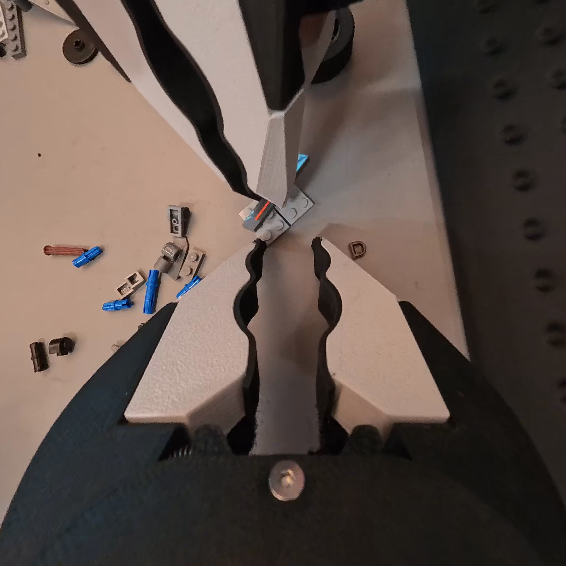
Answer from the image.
Find the depth of the spot at pixel 90,315.
A. 3.4 cm
B. 10.0 cm
C. 17.0 cm
D. 5.8 cm
Answer:
C. 17.0 cm
depth of the spot at pixel 298,370
A. 15.0 cm
B. 8.8 cm
Answer:
A. 15.0 cm
Depth reading at the spot at pixel 43,387?
A. 35.0 cm
B. 17.0 cm
Answer:
B. 17.0 cm
9 cm: is the spot at pixel 113,327 farther than that from the camera?
A. No
B. Yes
Answer:
B. Yes
What depth would a depth sensor at the camera report for the spot at pixel 107,352?
A. 16.6 cm
B. 5.1 cm
C. 9.2 cm
Answer:
A. 16.6 cm
